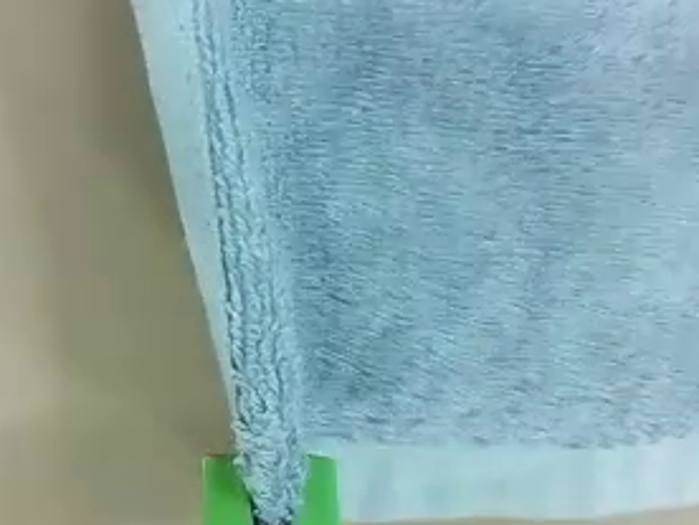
Operator: Is the towel at pixel x=611, y=49 less than 0.3 meters from the camera?
Robot: yes
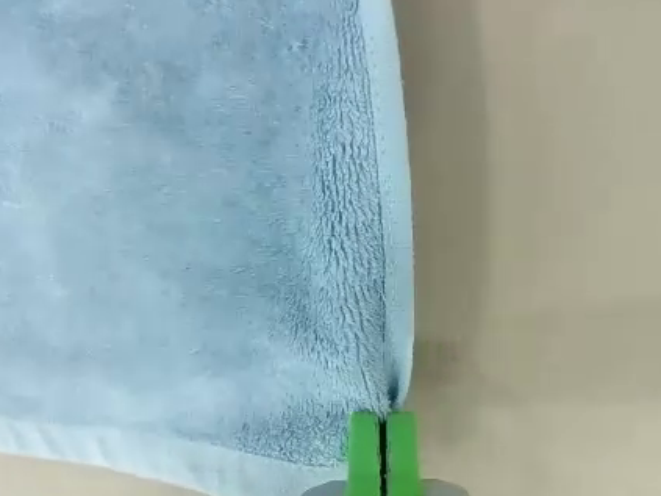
Operator: Is pixel x=474, y=160 less than 0.12 meters from the camera?
Robot: no
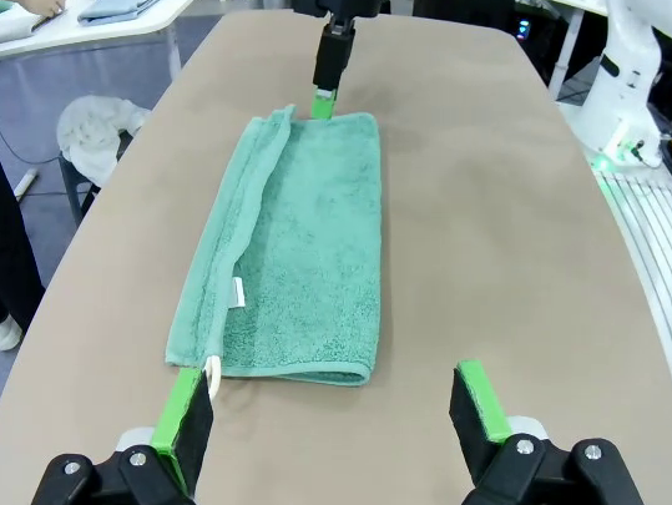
Operator: Is the white side table at pixel x=81, y=30 less than 0.6 meters from the camera?
Robot: no
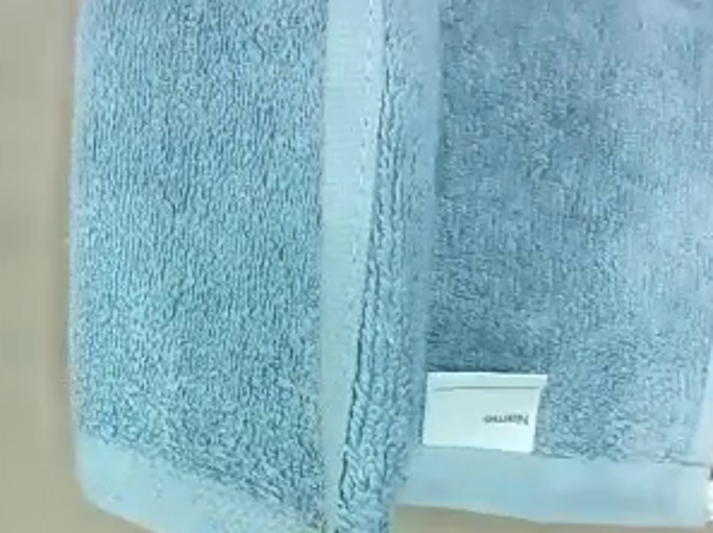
Operator: Is the towel at pixel x=406, y=152 less than 0.078 meters from the camera?
Robot: no
